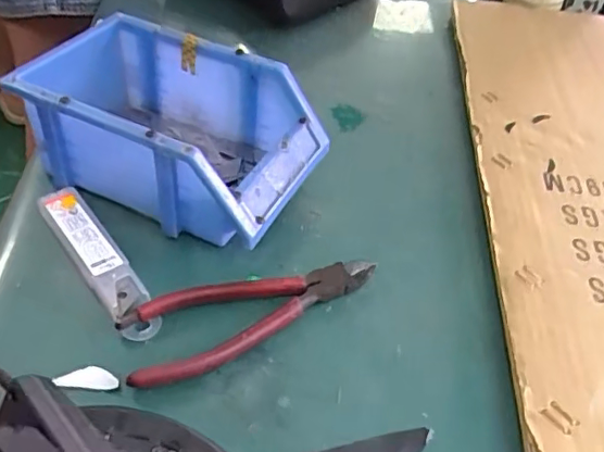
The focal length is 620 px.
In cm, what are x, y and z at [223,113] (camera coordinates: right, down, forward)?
(-6.0, -8.5, 46.8)

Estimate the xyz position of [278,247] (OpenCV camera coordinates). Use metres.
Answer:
(-0.015, 0.014, 0.402)

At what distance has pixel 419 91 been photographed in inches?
22.23

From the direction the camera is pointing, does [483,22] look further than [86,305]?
Yes

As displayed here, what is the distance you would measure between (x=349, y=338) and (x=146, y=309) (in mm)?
117

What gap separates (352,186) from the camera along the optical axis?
46.2 centimetres

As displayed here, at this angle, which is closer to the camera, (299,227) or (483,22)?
(299,227)

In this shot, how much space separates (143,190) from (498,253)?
0.23 metres

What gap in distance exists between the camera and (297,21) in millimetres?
627

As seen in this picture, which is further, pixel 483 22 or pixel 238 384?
pixel 483 22

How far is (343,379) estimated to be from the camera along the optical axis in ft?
1.11

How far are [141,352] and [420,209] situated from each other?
217 mm

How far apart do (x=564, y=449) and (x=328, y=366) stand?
124 millimetres

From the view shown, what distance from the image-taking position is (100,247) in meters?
0.38

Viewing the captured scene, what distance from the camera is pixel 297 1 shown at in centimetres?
61.5

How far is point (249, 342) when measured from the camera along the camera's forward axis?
0.34 meters

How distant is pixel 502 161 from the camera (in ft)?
1.52

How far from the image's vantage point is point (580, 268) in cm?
38.8

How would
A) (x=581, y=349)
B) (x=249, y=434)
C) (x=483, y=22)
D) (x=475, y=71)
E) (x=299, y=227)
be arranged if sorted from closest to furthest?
(x=249, y=434), (x=581, y=349), (x=299, y=227), (x=475, y=71), (x=483, y=22)

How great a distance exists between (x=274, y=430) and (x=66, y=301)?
0.484ft

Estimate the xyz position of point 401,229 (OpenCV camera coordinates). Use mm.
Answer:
(69, 3, 427)

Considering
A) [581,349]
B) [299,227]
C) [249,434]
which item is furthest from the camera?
[299,227]

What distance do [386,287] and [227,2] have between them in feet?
1.33
